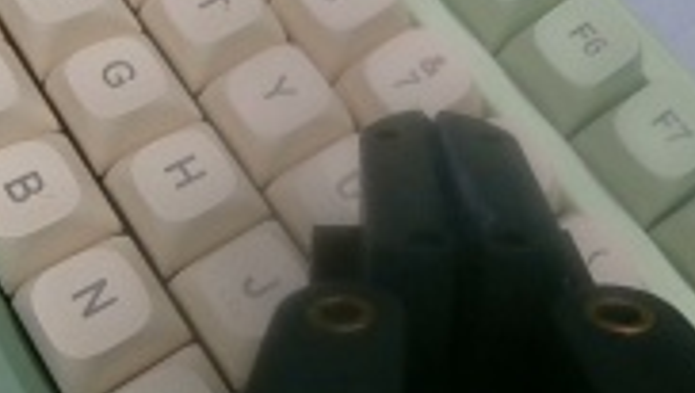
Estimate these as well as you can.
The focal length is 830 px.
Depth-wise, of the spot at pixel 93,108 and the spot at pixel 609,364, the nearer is the spot at pixel 609,364.
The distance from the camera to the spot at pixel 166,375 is 105 mm.
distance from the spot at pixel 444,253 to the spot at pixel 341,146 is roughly 45 mm
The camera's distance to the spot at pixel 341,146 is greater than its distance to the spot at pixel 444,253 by 42 mm.
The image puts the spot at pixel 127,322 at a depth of 107 mm.
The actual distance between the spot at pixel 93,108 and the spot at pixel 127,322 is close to 32 mm.
